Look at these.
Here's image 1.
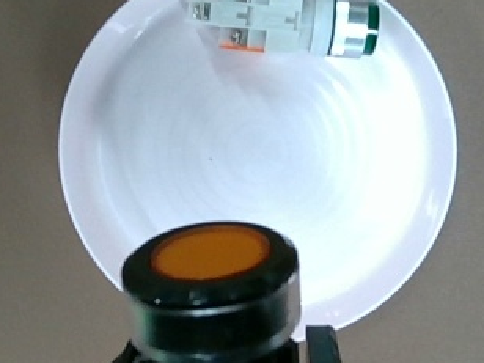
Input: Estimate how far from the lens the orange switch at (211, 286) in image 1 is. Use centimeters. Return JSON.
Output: {"result_cm": 11.6}
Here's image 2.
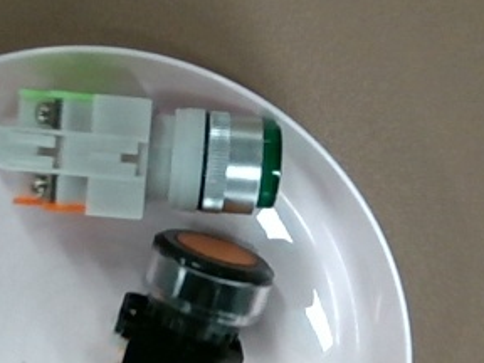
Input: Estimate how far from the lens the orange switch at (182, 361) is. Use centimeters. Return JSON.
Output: {"result_cm": 17.1}
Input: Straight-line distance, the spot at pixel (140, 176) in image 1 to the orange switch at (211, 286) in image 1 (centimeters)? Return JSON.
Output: {"result_cm": 19.5}
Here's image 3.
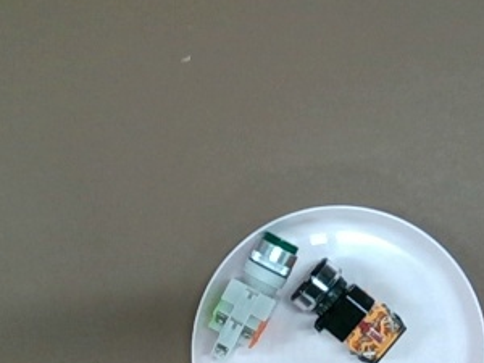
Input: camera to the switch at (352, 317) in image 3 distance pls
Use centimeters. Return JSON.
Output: {"result_cm": 36.2}
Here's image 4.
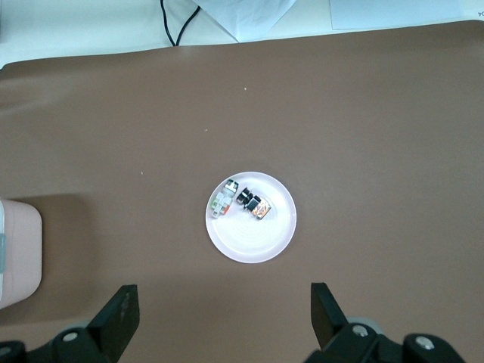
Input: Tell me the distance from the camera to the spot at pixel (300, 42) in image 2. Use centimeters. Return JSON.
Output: {"result_cm": 19.4}
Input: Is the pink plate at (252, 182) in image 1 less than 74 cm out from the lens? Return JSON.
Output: {"result": true}
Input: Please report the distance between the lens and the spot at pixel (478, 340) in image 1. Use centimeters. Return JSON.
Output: {"result_cm": 31.5}
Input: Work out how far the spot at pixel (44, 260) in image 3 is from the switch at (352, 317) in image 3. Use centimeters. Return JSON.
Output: {"result_cm": 20.5}
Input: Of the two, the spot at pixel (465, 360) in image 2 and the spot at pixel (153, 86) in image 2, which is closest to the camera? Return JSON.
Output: {"result": "spot at pixel (153, 86) in image 2"}
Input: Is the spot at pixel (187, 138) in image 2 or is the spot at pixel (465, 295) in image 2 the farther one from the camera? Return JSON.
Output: {"result": "spot at pixel (465, 295) in image 2"}
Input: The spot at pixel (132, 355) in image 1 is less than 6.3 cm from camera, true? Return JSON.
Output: {"result": false}
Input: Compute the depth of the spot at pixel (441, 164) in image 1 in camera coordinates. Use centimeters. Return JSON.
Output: {"result_cm": 28.3}
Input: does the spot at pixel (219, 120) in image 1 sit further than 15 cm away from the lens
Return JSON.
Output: {"result": true}
